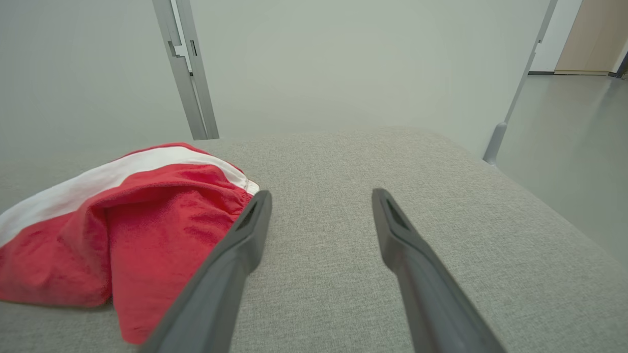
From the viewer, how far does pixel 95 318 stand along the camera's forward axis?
17.6 centimetres

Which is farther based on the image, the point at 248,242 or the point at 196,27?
the point at 196,27

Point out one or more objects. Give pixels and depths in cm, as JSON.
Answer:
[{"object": "floor", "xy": [571, 122], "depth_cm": 221.5}, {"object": "garment", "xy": [139, 224], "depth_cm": 16.5}, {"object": "post", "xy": [181, 66], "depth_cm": 63.1}]

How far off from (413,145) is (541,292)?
10.55 inches

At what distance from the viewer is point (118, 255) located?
0.157 meters

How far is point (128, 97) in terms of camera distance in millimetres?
648

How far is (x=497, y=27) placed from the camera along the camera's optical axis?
0.701 m

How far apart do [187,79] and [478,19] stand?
809 millimetres

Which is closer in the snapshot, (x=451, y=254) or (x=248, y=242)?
(x=248, y=242)

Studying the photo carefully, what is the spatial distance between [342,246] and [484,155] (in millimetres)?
953

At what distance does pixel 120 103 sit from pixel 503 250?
85.2 centimetres

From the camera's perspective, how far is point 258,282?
8.03 inches

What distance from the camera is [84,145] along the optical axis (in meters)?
0.688

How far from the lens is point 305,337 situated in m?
0.174

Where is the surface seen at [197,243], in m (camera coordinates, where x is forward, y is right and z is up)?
(0.165, -0.077, -0.045)

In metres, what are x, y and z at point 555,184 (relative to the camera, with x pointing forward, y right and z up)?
(1.489, 1.472, -0.048)

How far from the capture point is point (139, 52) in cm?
59.8

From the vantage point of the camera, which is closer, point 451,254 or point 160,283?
point 160,283
